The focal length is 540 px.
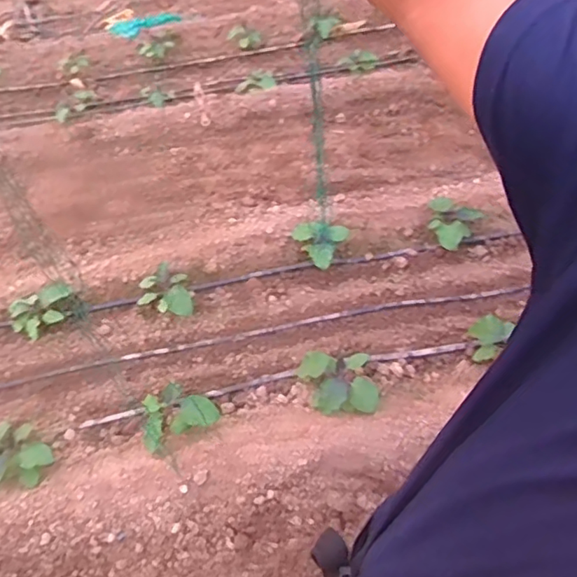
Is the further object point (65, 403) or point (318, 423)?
point (65, 403)

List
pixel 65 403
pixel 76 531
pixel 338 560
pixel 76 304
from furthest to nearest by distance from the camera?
1. pixel 76 304
2. pixel 65 403
3. pixel 76 531
4. pixel 338 560

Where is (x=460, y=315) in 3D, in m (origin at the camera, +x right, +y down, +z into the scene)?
(0.644, 0.101, 2.021)

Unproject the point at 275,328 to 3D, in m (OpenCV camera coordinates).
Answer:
(-0.049, 0.152, 2.037)

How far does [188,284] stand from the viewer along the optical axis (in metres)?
2.145

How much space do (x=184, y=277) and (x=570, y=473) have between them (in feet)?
6.472

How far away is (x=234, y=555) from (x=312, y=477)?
0.997ft

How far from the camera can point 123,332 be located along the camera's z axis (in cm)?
208.5

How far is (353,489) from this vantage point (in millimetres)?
1596

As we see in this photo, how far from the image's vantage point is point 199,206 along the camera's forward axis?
245.7cm

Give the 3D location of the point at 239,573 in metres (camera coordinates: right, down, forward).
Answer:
(-0.136, 0.784, 1.486)

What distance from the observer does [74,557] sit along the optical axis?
60.65 inches

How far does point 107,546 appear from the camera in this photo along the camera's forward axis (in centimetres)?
154.9

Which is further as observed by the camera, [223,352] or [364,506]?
[223,352]

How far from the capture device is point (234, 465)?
1.623 meters

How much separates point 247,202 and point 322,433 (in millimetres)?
1192

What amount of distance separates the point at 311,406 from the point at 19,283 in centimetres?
129.9

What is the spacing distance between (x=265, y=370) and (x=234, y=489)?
0.450m

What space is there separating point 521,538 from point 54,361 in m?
2.041

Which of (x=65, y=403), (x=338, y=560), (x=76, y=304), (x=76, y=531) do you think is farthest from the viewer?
(x=76, y=304)

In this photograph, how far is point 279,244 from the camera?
7.225 ft

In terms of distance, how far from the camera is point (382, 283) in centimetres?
214.5

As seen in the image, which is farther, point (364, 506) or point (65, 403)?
point (65, 403)
